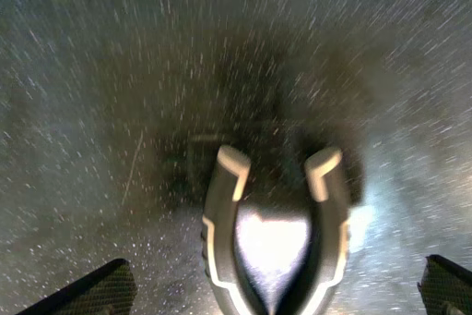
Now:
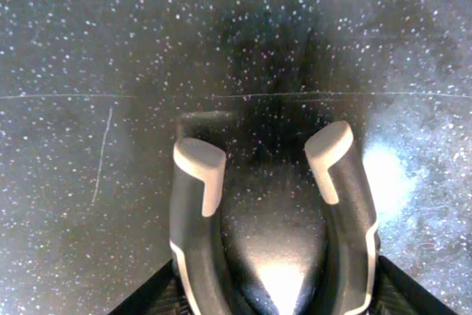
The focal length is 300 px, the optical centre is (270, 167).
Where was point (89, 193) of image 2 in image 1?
[121, 195]
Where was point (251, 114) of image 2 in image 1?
[239, 136]
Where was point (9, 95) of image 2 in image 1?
[71, 123]
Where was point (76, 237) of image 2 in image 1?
[107, 230]
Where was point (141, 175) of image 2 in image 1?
[160, 180]
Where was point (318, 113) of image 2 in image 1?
[286, 135]
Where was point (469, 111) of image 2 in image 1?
[389, 133]
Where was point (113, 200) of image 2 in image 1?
[138, 200]
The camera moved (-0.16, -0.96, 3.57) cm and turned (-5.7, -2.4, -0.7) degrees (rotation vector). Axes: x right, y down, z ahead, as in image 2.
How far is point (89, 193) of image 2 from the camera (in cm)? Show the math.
Match in image 1: (121, 195)
Lens distortion: small
With the camera's turn undone = (121, 195) rotated by (5.7, 2.4, 0.7) degrees = (137, 163)
Disparity in x = 137 - 89 = 48 px
Pixels from centre = 137 - 270 = -133 px
Depth = (focal length × move right - pixels from centre × move ahead) / disparity = (300 × (-0.16) - (-133) × 3.57) / 48 = (-48 - (-474.81)) / 48 = 426.81 / 48 = 8.9 cm
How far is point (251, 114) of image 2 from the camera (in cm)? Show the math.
Match in image 1: (239, 136)
Lens distortion: small
With the camera's turn undone = (239, 136) rotated by (5.7, 2.4, 0.7) degrees = (252, 105)
Disparity in y = 105 - 114 = -9 px, too small to triangulate
Depth ≈ 8.2 cm
